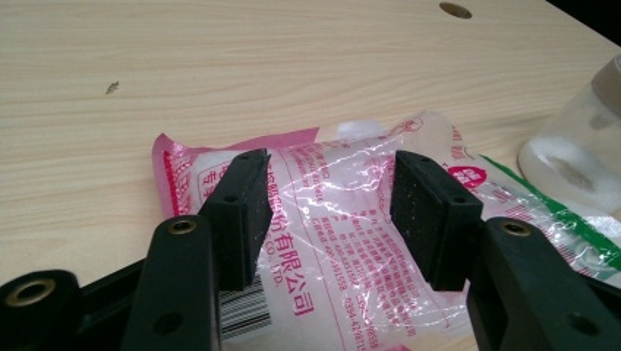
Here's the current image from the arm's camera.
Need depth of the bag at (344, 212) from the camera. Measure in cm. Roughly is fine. 15 centimetres
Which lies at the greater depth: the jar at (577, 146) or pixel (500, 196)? The jar at (577, 146)
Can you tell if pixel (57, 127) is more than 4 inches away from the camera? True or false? True
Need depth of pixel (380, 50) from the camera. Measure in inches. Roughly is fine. 13 inches
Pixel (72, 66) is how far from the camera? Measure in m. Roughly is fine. 0.24 metres
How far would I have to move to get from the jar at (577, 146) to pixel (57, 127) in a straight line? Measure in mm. 353 millimetres
